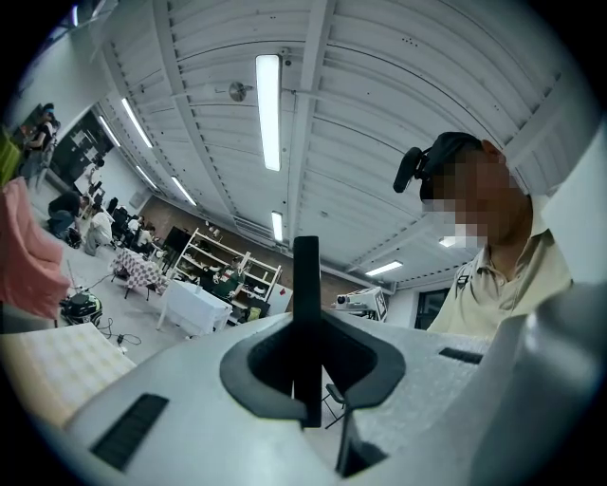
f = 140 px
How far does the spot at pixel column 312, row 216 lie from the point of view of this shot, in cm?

Roughly 304.6 cm

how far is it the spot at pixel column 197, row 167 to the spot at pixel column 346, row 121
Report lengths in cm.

Roughly 344.0 cm

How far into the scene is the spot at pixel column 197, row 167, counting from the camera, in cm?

Roughly 276.7 cm

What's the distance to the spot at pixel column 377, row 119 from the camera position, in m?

Roughly 1.074 m

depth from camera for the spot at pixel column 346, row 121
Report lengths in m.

Roughly 1.222 m

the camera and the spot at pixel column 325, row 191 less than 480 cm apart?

Yes

